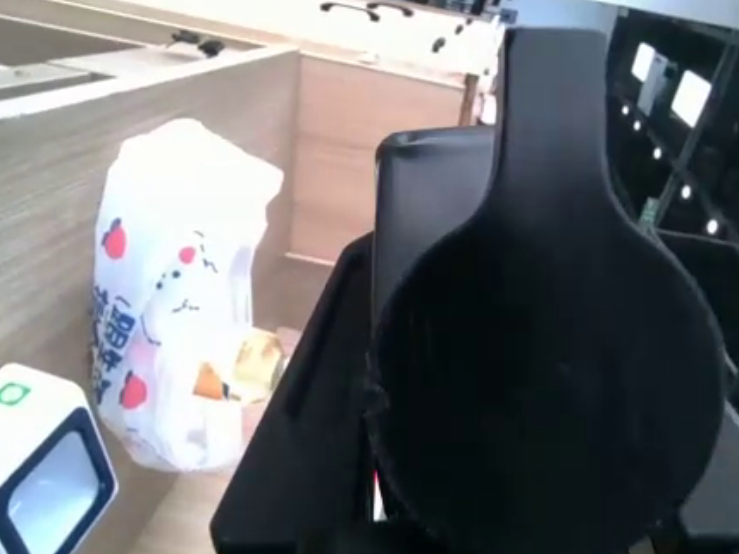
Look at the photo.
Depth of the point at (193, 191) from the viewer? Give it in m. about 0.434 m
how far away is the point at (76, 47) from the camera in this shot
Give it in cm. about 83.2 cm
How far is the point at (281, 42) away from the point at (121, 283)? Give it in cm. about 52.2 cm
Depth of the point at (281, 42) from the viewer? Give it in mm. about 823 mm
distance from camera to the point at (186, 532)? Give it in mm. about 640 mm
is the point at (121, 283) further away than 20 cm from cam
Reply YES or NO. YES
